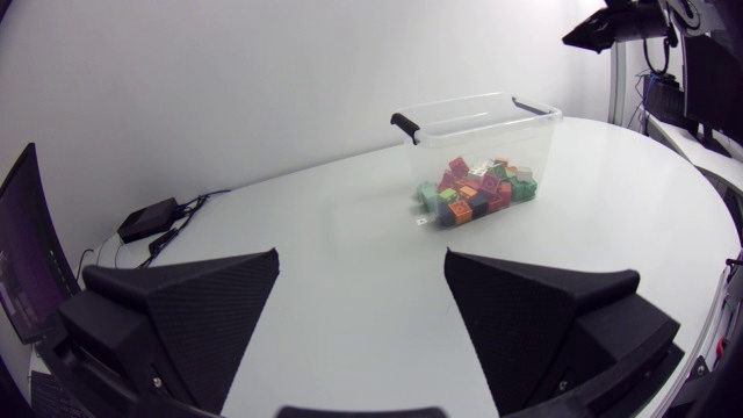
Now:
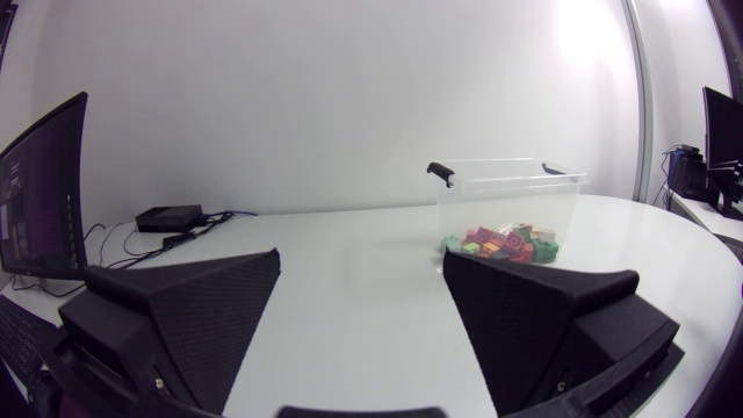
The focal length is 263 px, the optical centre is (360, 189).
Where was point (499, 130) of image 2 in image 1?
[461, 59]
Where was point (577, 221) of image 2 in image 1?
[552, 147]
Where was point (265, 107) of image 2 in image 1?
[211, 82]
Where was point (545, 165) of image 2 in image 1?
[515, 99]
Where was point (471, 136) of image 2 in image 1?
[432, 69]
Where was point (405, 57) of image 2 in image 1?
out of view
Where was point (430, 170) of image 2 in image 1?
[393, 122]
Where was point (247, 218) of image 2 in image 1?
[222, 197]
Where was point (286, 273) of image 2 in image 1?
hidden
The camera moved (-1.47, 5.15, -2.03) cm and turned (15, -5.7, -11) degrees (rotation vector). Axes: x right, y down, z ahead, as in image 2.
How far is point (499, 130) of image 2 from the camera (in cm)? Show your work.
In image 1: (461, 59)
Lens distortion: too large to triangulate
Depth ~ 76.0 cm
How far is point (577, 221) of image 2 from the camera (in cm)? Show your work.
In image 1: (552, 147)
Lens distortion: too large to triangulate
Depth ~ 55.0 cm
